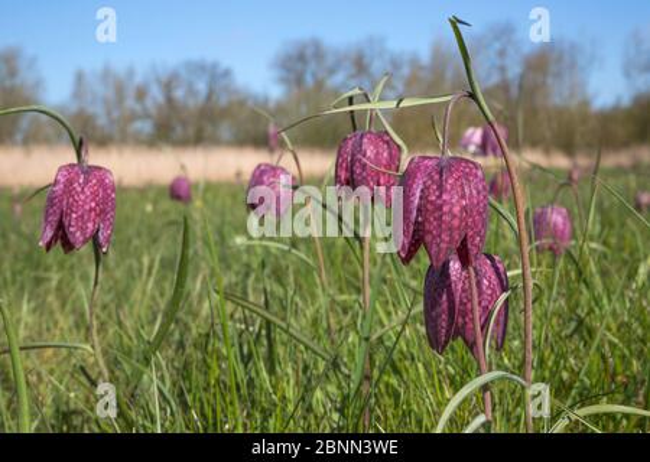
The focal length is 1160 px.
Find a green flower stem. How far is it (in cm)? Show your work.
Location: (519, 214)
Edges: (455, 18), (533, 430)
Size in the image = sqrt((533 - 455)**2 + (430 - 18)**2) = 419 px
Actual size ~ 14.6 cm
Depth = focal length * actual size / size in the image = 1160 * 14.6 / 419 = 40.4 cm
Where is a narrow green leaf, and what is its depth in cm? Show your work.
Location: (473, 390)
Edges: (435, 430), (509, 373)
Size in the image = sqrt((509 - 435)**2 + (430 - 373)**2) = 93 px
Actual size ~ 3.0 cm
Depth = focal length * actual size / size in the image = 1160 * 3.0 / 93 = 37.4 cm
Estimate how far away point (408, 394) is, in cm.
58.2
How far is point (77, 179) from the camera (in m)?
0.529
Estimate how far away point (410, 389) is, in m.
0.566
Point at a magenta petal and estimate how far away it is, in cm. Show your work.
Location: (442, 211)
Edges: (438, 266), (447, 158)
Size in the image = sqrt((447 - 438)**2 + (266 - 158)**2) = 108 px
Actual size ~ 4.0 cm
Depth = focal length * actual size / size in the image = 1160 * 4.0 / 108 = 43.0 cm
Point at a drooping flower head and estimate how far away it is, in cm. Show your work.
Location: (444, 208)
Edges: (439, 266), (445, 156)
Size in the image = sqrt((445 - 439)**2 + (266 - 156)**2) = 110 px
Actual size ~ 4.1 cm
Depth = focal length * actual size / size in the image = 1160 * 4.1 / 110 = 43.2 cm
